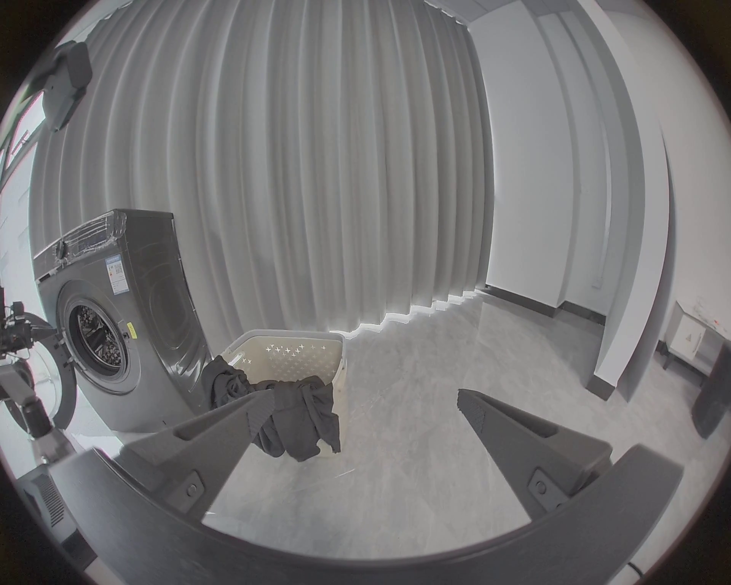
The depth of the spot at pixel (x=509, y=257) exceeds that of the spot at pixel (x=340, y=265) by 44 centimeters.
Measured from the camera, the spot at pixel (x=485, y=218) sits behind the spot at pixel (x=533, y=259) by 22 centimeters.
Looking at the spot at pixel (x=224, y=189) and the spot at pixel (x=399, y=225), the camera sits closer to the spot at pixel (x=224, y=189).
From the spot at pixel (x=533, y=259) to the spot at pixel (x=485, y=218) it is 55 centimeters.
